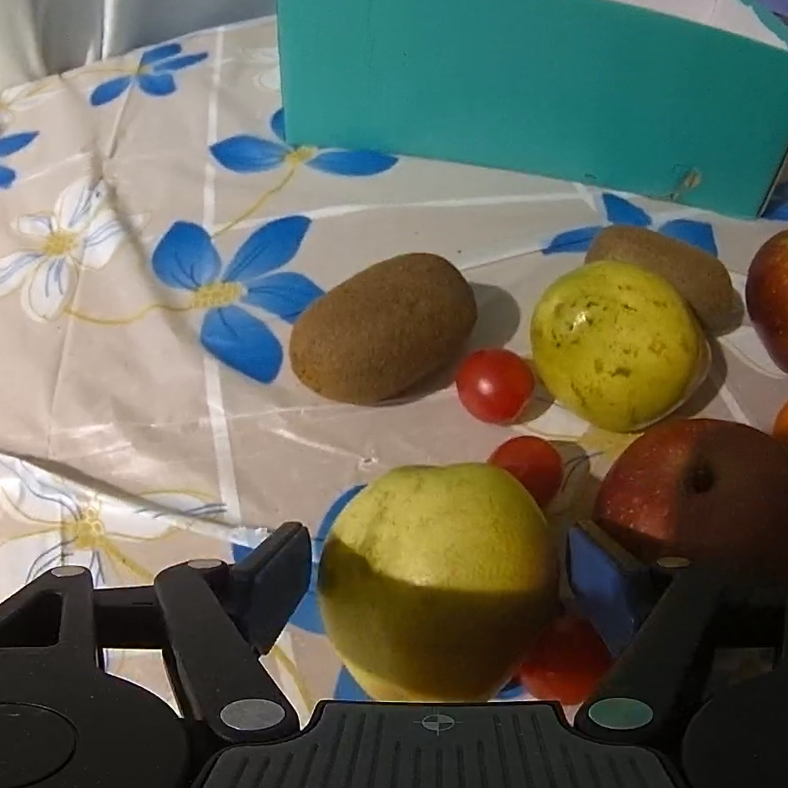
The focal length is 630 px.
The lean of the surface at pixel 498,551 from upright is 76 degrees.
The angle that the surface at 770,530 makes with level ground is 10 degrees.
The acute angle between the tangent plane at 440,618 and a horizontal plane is 30 degrees.
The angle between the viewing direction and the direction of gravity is 37 degrees.
